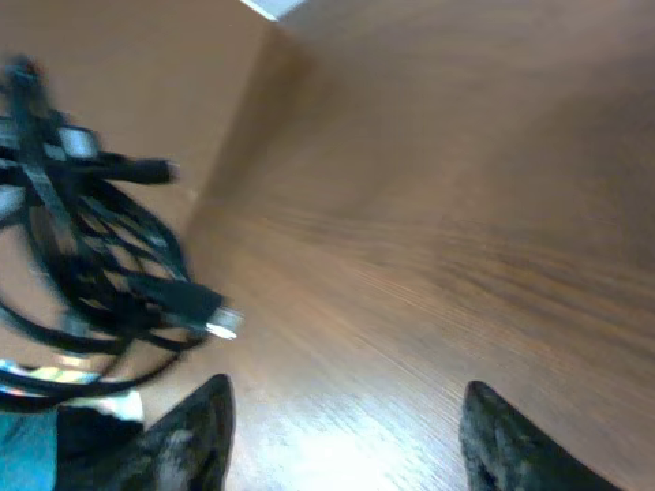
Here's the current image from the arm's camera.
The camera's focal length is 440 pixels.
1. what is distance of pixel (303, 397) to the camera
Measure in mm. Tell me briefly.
Close to 405 millimetres.
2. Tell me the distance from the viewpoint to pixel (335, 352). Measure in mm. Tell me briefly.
About 389 millimetres.
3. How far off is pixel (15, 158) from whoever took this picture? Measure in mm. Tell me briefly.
Somewhere near 243 millimetres.
